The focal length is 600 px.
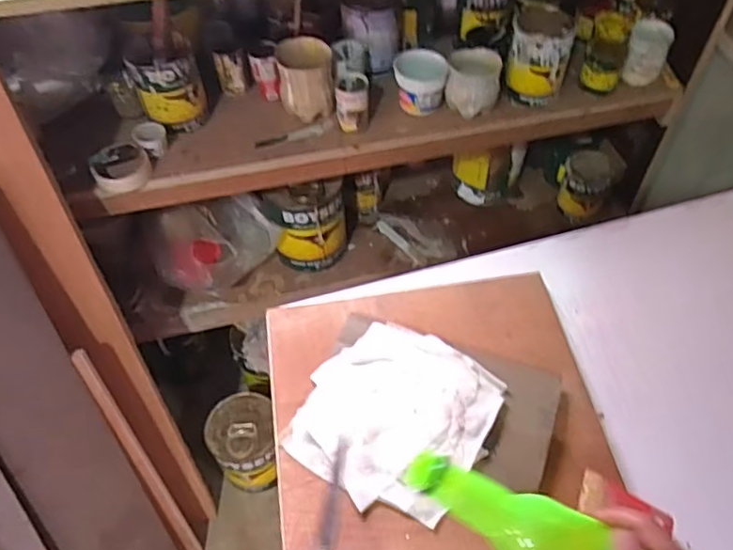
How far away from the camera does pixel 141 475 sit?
3.729ft

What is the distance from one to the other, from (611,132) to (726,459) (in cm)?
98.2

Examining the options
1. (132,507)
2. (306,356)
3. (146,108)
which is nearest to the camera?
(306,356)

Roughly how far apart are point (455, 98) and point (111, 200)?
598 mm

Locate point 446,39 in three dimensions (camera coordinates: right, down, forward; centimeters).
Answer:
(16.5, -47.8, 123.3)

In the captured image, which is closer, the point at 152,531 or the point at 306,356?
the point at 306,356

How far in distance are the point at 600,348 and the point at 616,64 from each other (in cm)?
65.3

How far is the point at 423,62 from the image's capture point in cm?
104.1

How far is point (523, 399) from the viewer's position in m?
0.56

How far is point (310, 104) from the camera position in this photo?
3.396 feet

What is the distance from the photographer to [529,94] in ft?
3.55

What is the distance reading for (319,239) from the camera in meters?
1.25

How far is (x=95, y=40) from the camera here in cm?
98.6

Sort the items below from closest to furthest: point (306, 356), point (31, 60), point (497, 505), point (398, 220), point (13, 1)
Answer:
point (497, 505) → point (306, 356) → point (13, 1) → point (31, 60) → point (398, 220)

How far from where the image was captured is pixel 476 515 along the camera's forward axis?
1.319 feet

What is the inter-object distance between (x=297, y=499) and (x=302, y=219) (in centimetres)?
74.5

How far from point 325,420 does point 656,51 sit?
94.1 centimetres

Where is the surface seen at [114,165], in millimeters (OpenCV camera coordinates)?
(-398, -171, 987)

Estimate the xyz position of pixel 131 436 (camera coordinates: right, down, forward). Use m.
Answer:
(-0.418, 0.289, 1.084)

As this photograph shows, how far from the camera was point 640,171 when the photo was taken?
133.6 centimetres

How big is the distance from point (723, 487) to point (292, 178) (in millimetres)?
786

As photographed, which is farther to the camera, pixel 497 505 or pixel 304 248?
pixel 304 248

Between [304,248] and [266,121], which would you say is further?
[304,248]
